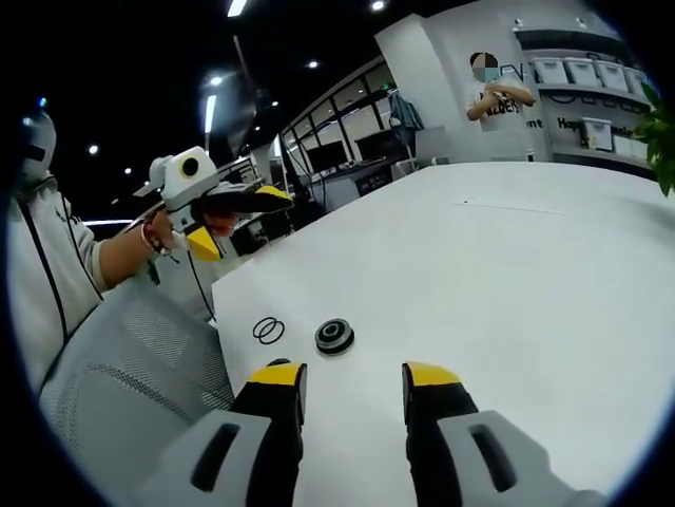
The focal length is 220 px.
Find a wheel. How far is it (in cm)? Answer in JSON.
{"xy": [333, 336], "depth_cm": 22.5}
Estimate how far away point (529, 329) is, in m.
0.153
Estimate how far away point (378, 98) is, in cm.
306.2
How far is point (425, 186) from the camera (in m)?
0.728
